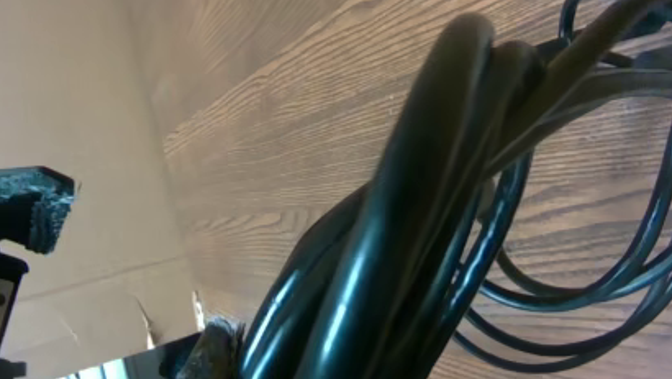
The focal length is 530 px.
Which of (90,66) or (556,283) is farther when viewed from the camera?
(90,66)

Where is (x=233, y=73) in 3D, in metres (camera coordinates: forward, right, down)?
(0.641, -0.127, -0.144)

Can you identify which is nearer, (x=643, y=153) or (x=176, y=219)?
(x=643, y=153)

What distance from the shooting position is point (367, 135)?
442mm

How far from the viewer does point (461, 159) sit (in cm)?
6.5

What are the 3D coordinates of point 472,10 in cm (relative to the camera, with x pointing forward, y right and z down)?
(32.6, 8.2, -10.8)

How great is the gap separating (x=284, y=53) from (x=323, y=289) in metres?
0.485

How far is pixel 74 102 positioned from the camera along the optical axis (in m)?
0.942

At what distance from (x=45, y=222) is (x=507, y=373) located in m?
0.304

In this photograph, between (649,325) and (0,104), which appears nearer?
(649,325)

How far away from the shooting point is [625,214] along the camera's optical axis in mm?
281

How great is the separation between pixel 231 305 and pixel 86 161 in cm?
39.6

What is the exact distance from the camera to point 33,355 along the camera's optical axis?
2.879 feet

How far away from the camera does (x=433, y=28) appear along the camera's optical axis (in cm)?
35.5

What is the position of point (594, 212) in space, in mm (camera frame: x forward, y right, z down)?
(294, 133, 11)

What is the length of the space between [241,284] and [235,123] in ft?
0.822

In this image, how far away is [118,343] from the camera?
3.106ft

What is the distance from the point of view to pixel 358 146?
0.459 m

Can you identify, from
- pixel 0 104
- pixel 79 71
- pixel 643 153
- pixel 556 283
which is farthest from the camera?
pixel 79 71

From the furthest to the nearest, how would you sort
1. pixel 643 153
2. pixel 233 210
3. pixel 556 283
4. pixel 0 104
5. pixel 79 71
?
pixel 79 71 → pixel 0 104 → pixel 233 210 → pixel 556 283 → pixel 643 153

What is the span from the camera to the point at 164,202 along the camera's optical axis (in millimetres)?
1011

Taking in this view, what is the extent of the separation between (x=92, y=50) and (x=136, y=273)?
43.5 cm

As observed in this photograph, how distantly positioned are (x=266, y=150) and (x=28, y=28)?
24.43 inches
